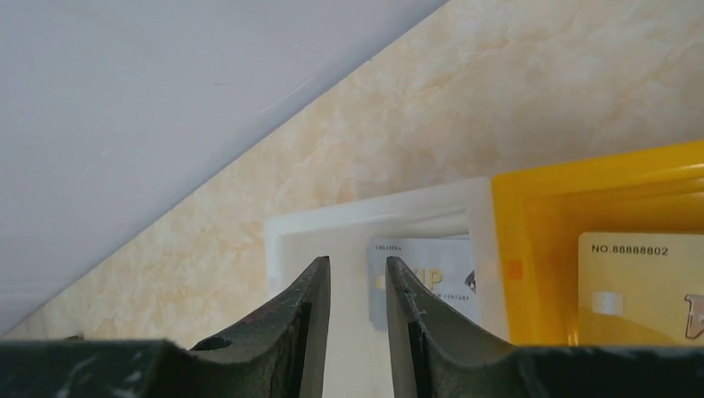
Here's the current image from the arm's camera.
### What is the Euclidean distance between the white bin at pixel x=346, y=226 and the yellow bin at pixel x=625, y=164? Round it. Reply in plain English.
Somewhere around 12cm.

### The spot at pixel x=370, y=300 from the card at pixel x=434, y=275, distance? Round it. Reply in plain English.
The distance is about 5cm.

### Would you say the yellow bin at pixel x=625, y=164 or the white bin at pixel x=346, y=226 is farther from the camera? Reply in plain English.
The white bin, by depth.

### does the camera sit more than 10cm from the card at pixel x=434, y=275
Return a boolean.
true

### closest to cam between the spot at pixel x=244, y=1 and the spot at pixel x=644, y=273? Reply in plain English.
Should be the spot at pixel x=644, y=273.

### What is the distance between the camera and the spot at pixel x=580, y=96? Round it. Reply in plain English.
It's about 20cm away.

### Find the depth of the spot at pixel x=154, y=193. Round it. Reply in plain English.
Depth: 38cm.

